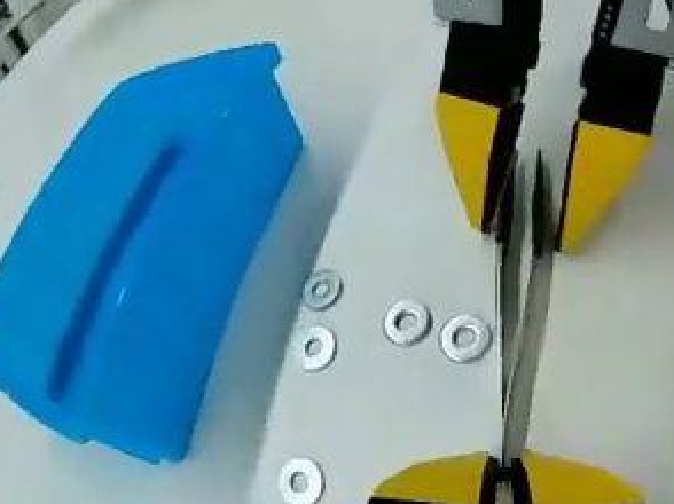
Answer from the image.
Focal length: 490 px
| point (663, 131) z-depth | 15.5 centimeters |
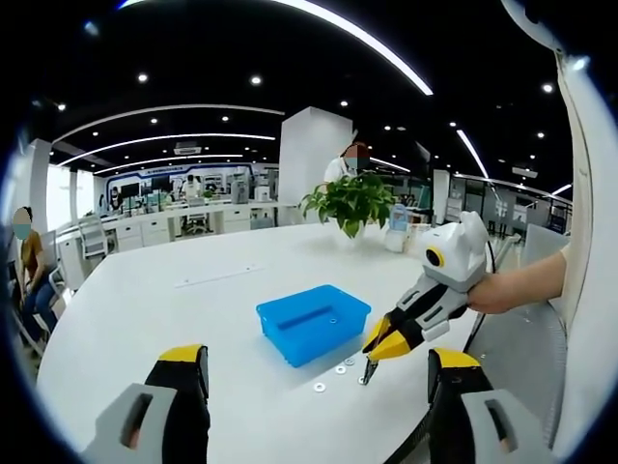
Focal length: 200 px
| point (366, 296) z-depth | 48.1 centimeters |
